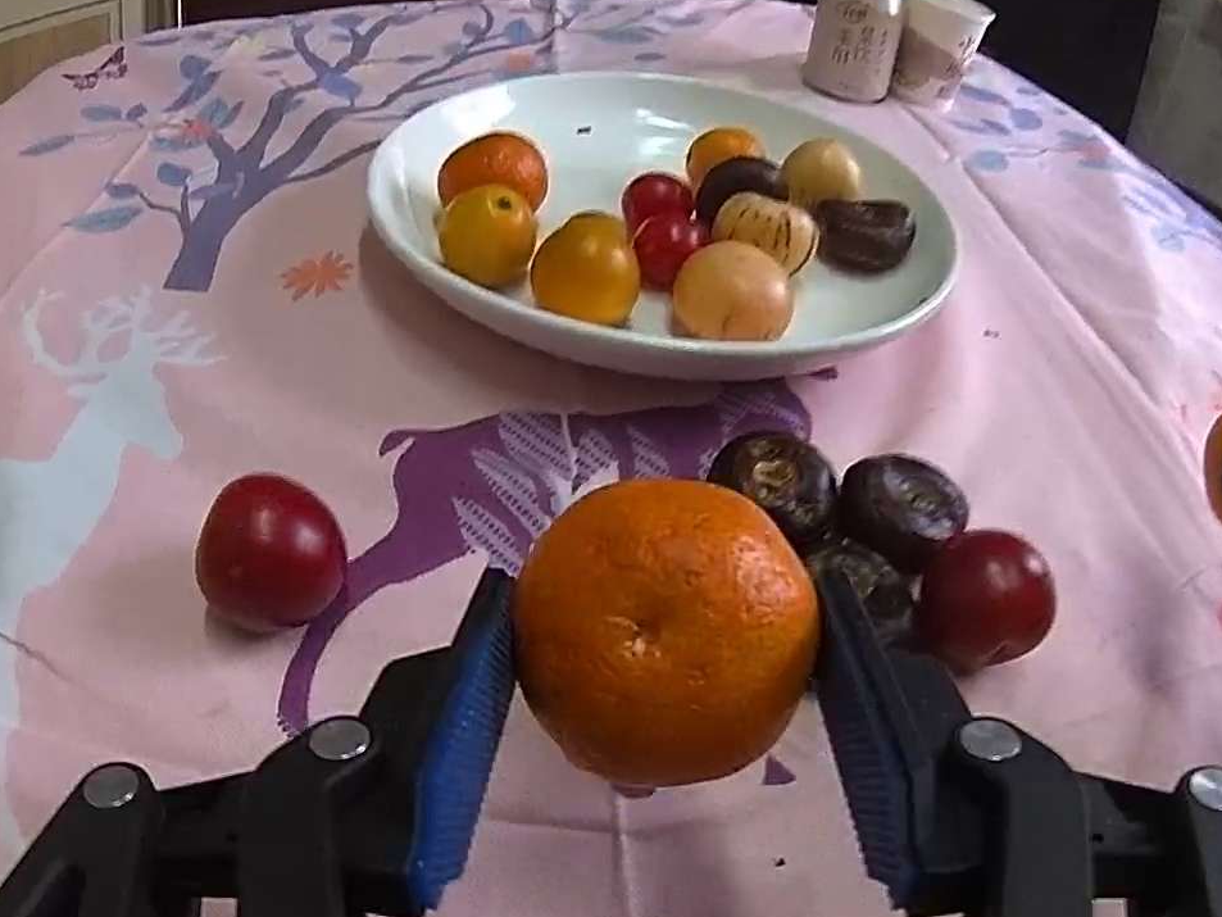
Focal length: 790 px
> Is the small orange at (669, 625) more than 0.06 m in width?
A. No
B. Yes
A. No
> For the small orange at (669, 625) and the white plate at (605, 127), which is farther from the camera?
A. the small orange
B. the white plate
B. the white plate
